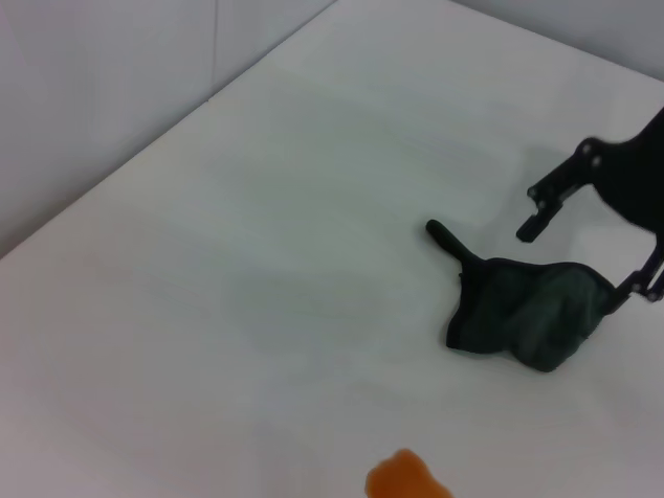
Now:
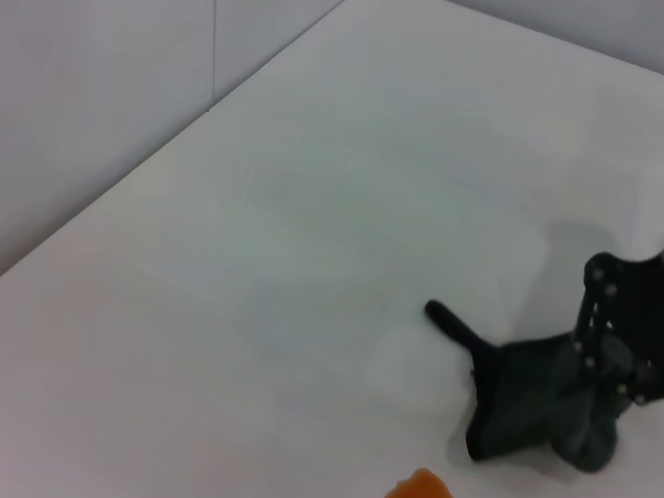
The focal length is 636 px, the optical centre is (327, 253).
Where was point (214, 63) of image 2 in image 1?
[214, 54]
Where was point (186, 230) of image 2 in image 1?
[184, 217]
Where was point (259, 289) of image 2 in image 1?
[253, 275]
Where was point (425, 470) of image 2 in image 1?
[407, 449]
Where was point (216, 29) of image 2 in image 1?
[217, 22]
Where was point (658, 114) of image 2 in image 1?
[645, 116]
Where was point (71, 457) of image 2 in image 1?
[71, 429]
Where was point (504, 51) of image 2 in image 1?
[498, 50]
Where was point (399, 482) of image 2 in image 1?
[382, 460]
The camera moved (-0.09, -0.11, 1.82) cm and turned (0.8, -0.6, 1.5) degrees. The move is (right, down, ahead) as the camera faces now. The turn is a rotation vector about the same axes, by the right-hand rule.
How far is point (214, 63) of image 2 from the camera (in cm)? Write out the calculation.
In image 1: (214, 54)
Lens distortion: small
Without the rotation = (214, 54) rotated by (-0.8, 0.6, -1.5) degrees = (216, 67)
Shift in y = 67 − 63 = 4 px, too small to triangulate
Depth by eye ≈ 55.6 cm
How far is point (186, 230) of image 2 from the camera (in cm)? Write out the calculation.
In image 1: (184, 217)
Lens distortion: small
Without the rotation = (184, 217) rotated by (-0.8, 0.6, -1.5) degrees = (190, 230)
Shift in x = 190 − 186 = 4 px, too small to triangulate
Depth by eye ≈ 46.9 cm
